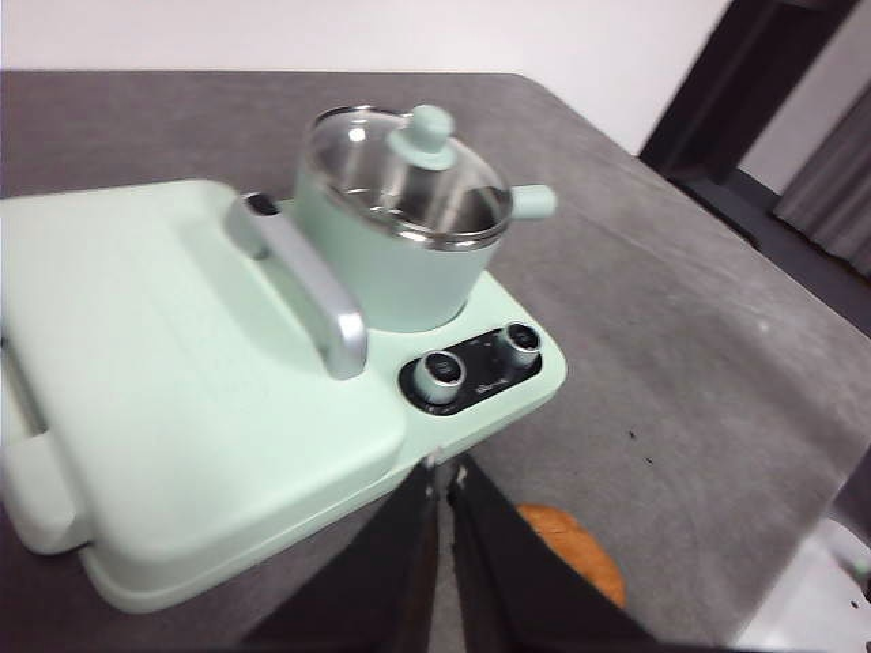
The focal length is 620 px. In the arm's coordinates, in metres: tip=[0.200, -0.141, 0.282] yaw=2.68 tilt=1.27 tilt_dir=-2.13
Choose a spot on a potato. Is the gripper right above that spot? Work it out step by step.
Potato: at (584, 553)
Spot straight below the gripper: below the picture
Error right in the picture: about 0.151 m
Error up in the picture: about 0.133 m
Picture right, in the arm's axes = (cos(yaw), sin(yaw)) = (cos(2.68), sin(2.68)) = (-0.895, 0.445)
Picture up, in the arm's axes = (-sin(yaw), cos(yaw)) = (-0.445, -0.895)
Move = error right * picture right + error up * picture up = 0.151 * (-0.895, 0.445) + 0.133 * (-0.445, -0.895) = (-0.194, -0.052) m
New position = tip + move = (0.200, -0.141) + (-0.194, -0.052) = (0.006, -0.193) m
Distance to move = sqrt((-0.194)^2 + (-0.052)^2) = 0.201 m
Lined up (within 0.02 m)? 0.201 >= 0.02, so no
